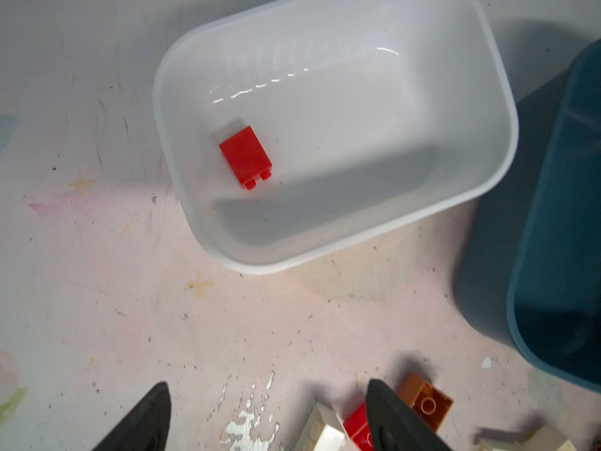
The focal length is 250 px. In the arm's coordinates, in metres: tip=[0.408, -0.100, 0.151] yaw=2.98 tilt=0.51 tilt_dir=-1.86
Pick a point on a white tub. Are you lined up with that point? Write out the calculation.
White tub: pixel (366, 86)
Spot straight below the gripper: (255, 307)
Error right in the image ≈ 0.107 m
Error up in the image ≈ 0.197 m
Image right, in the arm's axes = (cos(yaw), sin(yaw)) = (cos(2.98), sin(2.98)) = (-0.987, 0.161)
Image up, in the arm's axes = (-sin(yaw), cos(yaw)) = (-0.161, -0.987)
Move = error right * image right + error up * image up = 0.107 * (-0.987, 0.161) + 0.197 * (-0.161, -0.987) = (-0.137, -0.177) m
Goal = tip + move = (0.408, -0.100) + (-0.137, -0.177) = (0.271, -0.277) m
Distance to move = sqrt((-0.137)^2 + (-0.177)^2) = 0.224 m
Lined up (within 0.02 m)? 0.224 >= 0.02, so no
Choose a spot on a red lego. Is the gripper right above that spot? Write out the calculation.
Red lego: pixel (243, 151)
Spot straight below the gripper: (255, 307)
Error right in the image ≈ -0.011 m
Error up in the image ≈ 0.130 m
Image right, in the arm's axes = (cos(yaw), sin(yaw)) = (cos(2.98), sin(2.98)) = (-0.987, 0.161)
Image up, in the arm's axes = (-sin(yaw), cos(yaw)) = (-0.161, -0.987)
Move = error right * image right + error up * image up = -0.011 * (-0.987, 0.161) + 0.130 * (-0.161, -0.987) = (-0.010, -0.130) m
Goal = tip + move = (0.408, -0.100) + (-0.010, -0.130) = (0.398, -0.230) m
Distance to move = sqrt((-0.010)^2 + (-0.130)^2) = 0.130 m
Lined up (within 0.02 m)? 0.130 >= 0.02, so no
